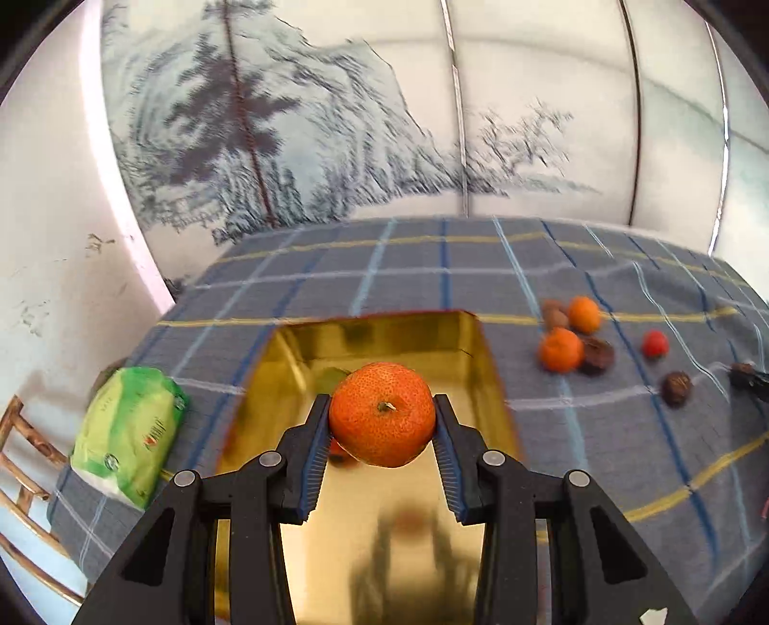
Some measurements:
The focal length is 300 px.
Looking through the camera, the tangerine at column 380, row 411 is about nine centimetres away.
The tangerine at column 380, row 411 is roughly four centimetres across.
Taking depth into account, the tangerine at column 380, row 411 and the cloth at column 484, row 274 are thirty-three centimetres apart.
